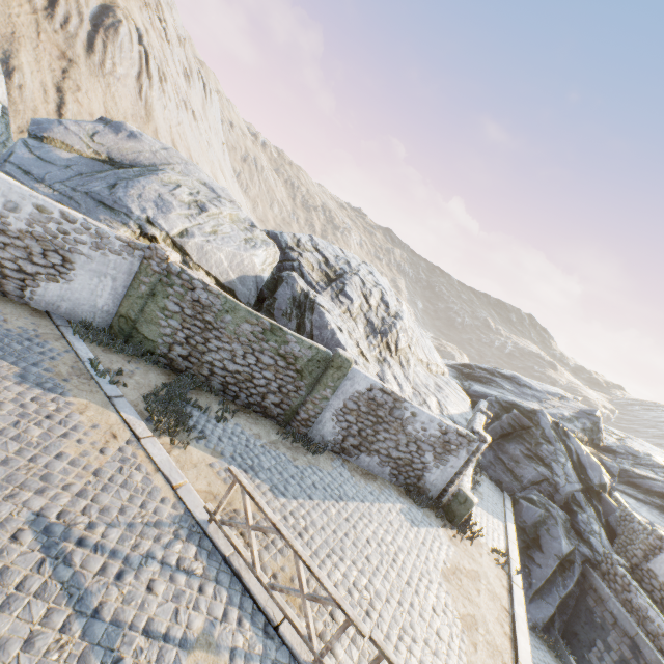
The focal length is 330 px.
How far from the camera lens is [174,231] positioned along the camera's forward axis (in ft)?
36.2

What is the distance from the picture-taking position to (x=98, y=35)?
27250 mm

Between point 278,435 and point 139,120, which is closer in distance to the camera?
point 278,435

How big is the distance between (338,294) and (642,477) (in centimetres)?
2464

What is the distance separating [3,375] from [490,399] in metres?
24.3

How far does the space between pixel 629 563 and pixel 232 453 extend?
62.2 ft

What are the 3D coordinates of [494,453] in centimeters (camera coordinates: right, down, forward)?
(979, 735, 2002)

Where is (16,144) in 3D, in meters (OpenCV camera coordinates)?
(-10.10, -5.98, 10.61)

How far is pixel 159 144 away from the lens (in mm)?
15219

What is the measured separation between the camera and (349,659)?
5754mm

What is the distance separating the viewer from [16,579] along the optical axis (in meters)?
4.29

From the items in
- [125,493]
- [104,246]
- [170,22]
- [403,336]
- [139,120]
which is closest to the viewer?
[125,493]

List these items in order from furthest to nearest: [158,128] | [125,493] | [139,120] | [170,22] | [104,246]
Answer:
[170,22] > [158,128] > [139,120] > [104,246] > [125,493]

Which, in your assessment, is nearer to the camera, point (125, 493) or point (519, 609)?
point (125, 493)

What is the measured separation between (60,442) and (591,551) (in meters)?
21.7

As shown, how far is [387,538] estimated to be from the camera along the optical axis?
30.0 ft

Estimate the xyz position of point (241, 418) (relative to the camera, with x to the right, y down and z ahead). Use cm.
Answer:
(-281, 268, 1029)

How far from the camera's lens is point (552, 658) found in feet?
45.2

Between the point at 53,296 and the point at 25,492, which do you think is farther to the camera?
the point at 53,296

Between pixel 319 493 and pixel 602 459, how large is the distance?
2389cm

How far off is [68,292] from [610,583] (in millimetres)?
23902

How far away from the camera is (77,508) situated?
5.43m

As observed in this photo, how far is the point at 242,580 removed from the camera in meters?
5.86
